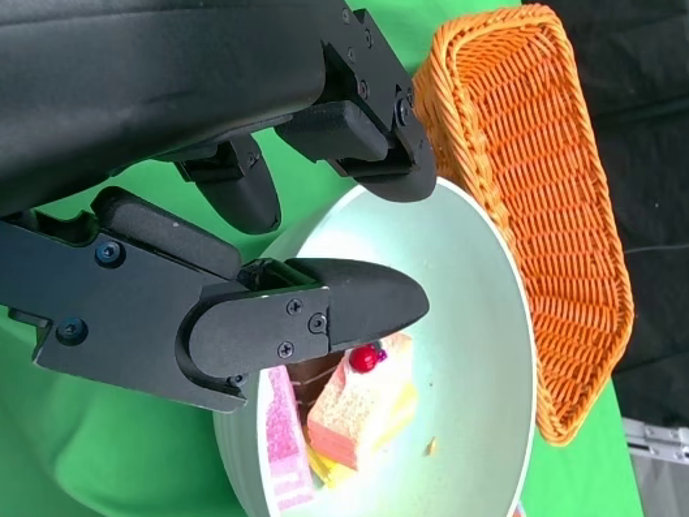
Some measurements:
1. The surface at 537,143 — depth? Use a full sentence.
From where the picture was taken, the surface at 537,143 is about 44.9 centimeters away.
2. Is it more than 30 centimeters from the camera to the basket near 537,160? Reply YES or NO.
YES
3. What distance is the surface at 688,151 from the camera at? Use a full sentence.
The surface at 688,151 appears at a camera distance of 83.4 centimeters.
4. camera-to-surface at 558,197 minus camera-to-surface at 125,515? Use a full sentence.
Relative to the camera, the surface at 558,197 is deeper than the surface at 125,515 by 21.5 centimeters.
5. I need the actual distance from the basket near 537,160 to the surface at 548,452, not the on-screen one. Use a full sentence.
distance from the basket near 537,160 to the surface at 548,452 is roughly 28.7 centimeters
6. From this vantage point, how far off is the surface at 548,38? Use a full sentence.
From the viewpoint of this photo, the surface at 548,38 is 41.7 centimeters away.
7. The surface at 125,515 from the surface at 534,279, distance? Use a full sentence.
The distance from the surface at 125,515 to the surface at 534,279 is 38.1 centimeters.
